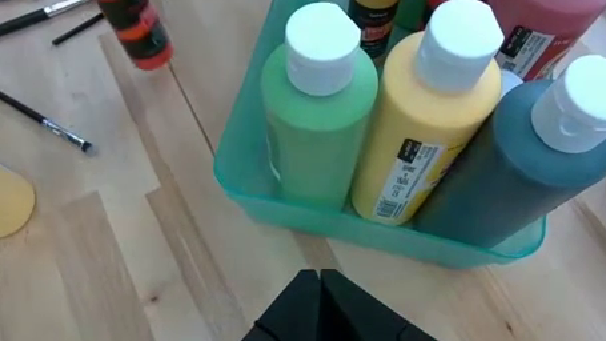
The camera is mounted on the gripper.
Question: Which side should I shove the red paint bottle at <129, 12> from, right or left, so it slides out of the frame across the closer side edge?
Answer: right

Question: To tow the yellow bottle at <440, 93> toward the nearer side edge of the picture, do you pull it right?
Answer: yes

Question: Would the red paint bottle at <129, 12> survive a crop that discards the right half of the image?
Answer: yes

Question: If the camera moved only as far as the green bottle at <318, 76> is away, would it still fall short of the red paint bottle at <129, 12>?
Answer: yes

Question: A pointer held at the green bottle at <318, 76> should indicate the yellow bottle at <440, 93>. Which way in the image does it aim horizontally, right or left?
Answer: right

